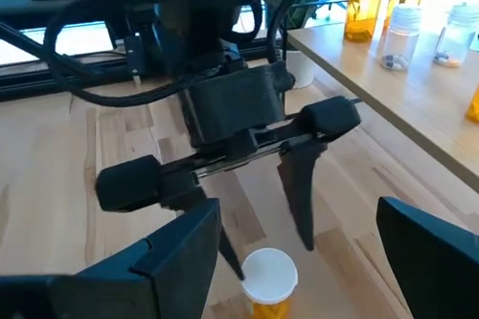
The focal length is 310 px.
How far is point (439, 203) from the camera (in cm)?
38.7
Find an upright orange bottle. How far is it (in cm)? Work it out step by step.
Location: (268, 288)
Opposite edges: (242, 287), (294, 287)
Apparent size = 294 − 242 = 52 px
True size ≈ 4.0 cm
Depth = focal length × true size ÷ apparent size = 310 × 4.0 ÷ 52 = 23.8 cm
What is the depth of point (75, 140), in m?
0.472
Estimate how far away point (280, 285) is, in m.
0.238
